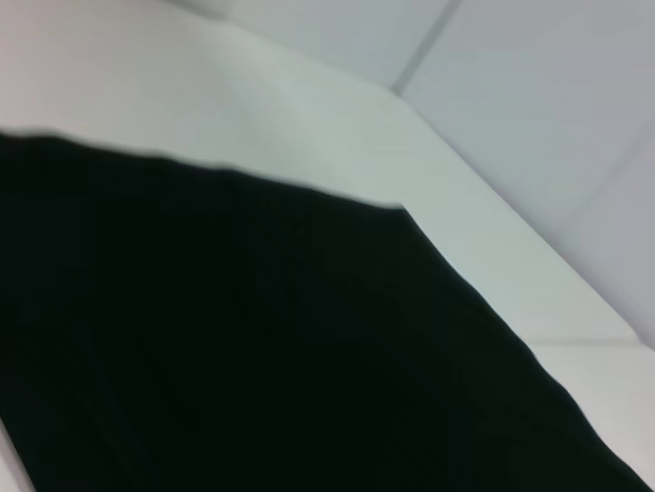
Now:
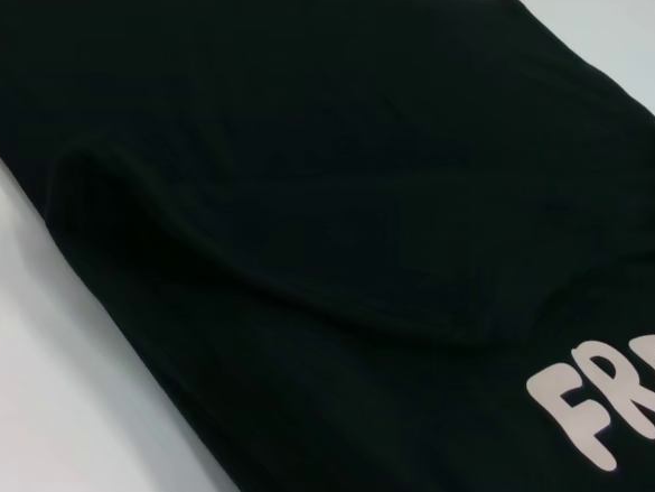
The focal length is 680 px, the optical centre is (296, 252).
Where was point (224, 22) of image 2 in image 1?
[165, 215]
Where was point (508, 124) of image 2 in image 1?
[393, 327]
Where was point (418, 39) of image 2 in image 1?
[324, 241]
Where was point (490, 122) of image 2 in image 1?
[379, 324]
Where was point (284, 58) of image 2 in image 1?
[214, 252]
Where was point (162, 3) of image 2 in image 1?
[114, 193]
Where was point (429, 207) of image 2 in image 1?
[325, 403]
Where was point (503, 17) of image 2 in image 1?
[394, 225]
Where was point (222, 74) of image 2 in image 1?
[160, 264]
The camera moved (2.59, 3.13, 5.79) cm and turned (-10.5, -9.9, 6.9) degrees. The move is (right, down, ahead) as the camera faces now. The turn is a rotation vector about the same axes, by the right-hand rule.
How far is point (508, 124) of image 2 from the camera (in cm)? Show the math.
Same point in image 1: (393, 327)
Lens distortion: small
Without the rotation = (393, 327) rotated by (10.5, 9.9, -6.9) degrees = (518, 182)
Disparity in y = 182 - 124 = 58 px
Pixels from centre = 182 - 252 = -70 px
Depth = (focal length * move down - pixels from centre * move ahead) / disparity = (680 * 3.13 - (-70) * 5.79) / 58 = (2128.4 - (-405.3)) / 58 = 2533.7 / 58 = 43.7 cm
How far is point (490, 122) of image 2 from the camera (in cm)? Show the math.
Same point in image 1: (379, 324)
Lens distortion: small
Without the rotation = (379, 324) rotated by (10.5, 9.9, -6.9) degrees = (503, 181)
Disparity in y = 181 - 122 = 59 px
Pixels from centre = 181 - 252 = -71 px
Depth = (focal length * move down - pixels from centre * move ahead) / disparity = (680 * 3.13 - (-71) * 5.79) / 59 = (2128.4 - (-411.09)) / 59 = 2539.49 / 59 = 43.0 cm
